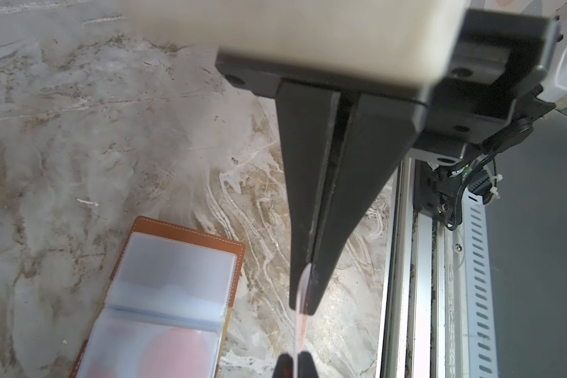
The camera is 28 centimetres above the tabletop.
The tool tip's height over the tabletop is 18 centimetres.
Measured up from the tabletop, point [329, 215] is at 20 centimetres.
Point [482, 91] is 23 centimetres above the tabletop.
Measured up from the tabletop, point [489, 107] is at 23 centimetres.
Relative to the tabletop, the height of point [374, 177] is 21 centimetres.
